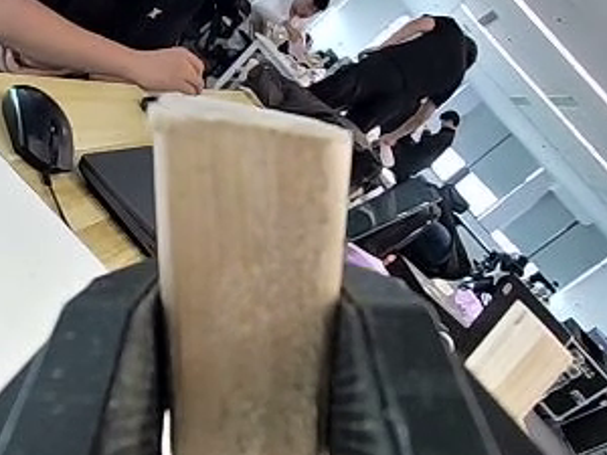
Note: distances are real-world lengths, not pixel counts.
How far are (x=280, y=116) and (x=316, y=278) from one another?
0.022 meters

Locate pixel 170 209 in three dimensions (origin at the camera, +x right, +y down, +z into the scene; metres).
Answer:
(-0.017, -0.002, 0.076)

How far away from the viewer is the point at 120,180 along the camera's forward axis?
613 millimetres

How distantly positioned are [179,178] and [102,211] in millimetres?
542

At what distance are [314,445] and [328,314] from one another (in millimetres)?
20

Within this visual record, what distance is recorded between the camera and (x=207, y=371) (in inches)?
3.22

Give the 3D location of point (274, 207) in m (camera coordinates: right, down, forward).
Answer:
(-0.004, -0.003, 0.077)

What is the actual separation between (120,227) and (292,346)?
1.777ft

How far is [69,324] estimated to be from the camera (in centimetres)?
7.3

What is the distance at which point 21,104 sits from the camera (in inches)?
21.50

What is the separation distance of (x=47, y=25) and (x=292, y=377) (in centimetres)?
99.8

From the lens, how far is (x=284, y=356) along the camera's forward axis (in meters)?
0.082

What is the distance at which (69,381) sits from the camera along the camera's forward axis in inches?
2.53

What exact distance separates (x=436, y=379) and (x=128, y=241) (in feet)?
1.812

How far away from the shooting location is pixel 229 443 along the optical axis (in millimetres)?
85

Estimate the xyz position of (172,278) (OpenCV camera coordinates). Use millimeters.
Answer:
(-17, 7, 79)

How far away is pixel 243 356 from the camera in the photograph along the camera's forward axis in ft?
0.268

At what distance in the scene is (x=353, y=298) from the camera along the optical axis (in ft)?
0.265
